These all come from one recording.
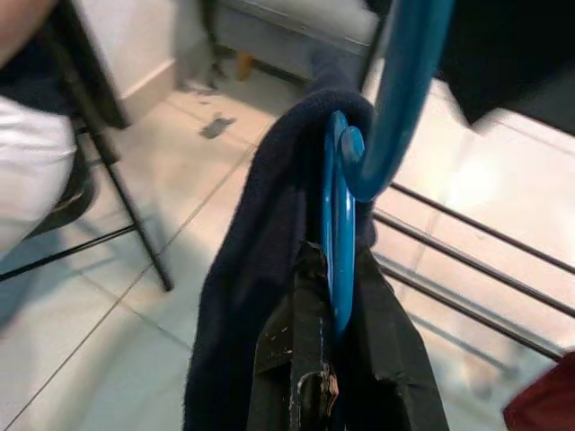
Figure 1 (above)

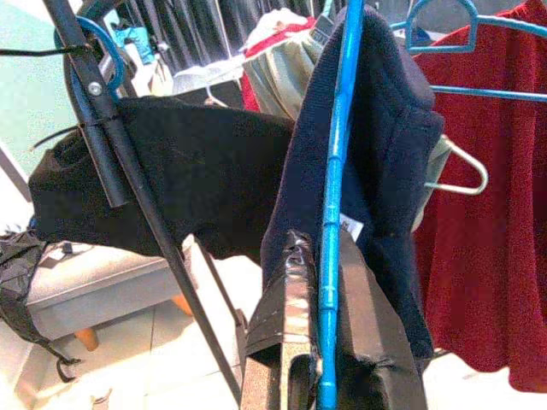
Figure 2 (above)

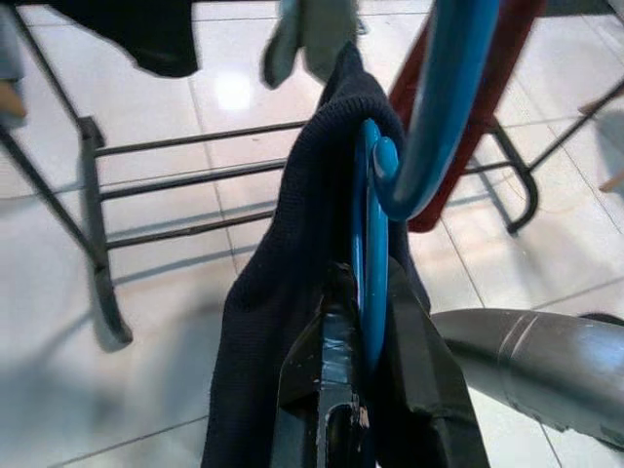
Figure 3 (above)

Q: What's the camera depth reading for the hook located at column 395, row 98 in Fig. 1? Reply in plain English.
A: It's 2.1 inches away.
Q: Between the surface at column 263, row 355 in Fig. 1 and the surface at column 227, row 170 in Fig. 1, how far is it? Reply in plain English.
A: 33.4 inches or so.
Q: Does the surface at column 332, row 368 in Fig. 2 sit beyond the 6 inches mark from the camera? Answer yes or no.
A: no
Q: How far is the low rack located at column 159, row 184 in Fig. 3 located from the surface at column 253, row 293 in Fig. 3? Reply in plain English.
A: 30.0 inches
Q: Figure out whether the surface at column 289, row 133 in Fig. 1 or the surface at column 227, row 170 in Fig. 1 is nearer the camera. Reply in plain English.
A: Closer: the surface at column 289, row 133 in Fig. 1
